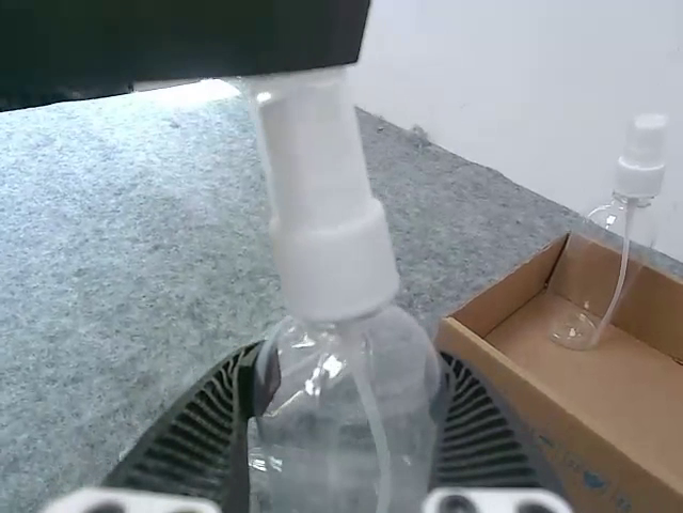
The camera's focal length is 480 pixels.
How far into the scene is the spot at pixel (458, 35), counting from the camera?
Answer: about 19 in
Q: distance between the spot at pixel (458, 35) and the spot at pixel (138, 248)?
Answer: about 15 in
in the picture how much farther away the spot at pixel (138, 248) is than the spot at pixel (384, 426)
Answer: about 9 in
